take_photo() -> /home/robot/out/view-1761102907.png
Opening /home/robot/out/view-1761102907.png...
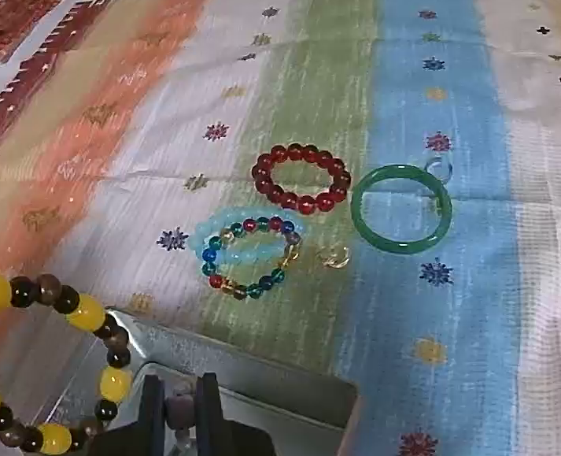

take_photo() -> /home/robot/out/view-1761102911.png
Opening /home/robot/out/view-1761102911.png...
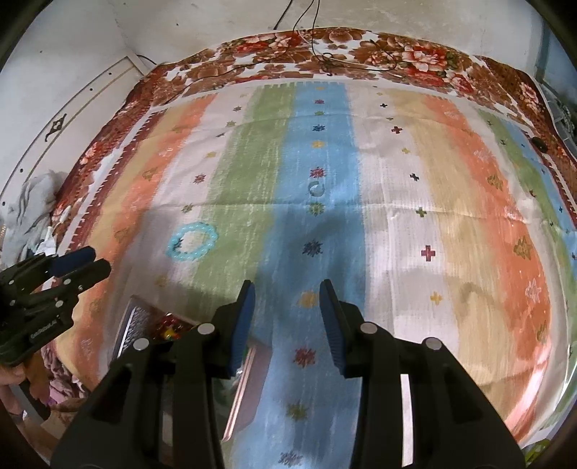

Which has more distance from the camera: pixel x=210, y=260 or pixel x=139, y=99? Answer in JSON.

{"result": "pixel x=139, y=99"}

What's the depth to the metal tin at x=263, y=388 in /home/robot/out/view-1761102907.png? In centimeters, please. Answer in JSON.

{"result_cm": 24.4}

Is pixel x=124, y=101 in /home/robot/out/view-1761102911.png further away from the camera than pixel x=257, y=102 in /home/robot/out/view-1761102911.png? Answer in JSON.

{"result": true}

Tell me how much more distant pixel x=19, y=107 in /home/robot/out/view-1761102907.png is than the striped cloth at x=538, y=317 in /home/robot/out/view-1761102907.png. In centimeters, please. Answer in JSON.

{"result_cm": 24.9}

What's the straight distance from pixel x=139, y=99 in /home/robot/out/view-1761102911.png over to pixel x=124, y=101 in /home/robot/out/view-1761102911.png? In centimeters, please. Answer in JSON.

{"result_cm": 17.7}

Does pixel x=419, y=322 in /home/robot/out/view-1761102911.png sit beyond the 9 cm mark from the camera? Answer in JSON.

{"result": true}

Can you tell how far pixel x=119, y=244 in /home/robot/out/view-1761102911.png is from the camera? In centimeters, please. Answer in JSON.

{"result_cm": 29.6}

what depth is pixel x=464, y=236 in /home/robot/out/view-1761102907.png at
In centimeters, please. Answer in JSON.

{"result_cm": 32.0}

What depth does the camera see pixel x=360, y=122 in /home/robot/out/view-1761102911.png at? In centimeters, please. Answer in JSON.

{"result_cm": 36.0}

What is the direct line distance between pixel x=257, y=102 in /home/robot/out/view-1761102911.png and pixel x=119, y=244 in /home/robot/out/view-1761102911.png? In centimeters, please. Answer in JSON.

{"result_cm": 41.8}

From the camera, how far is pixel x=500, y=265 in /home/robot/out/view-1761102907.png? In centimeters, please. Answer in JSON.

{"result_cm": 30.1}

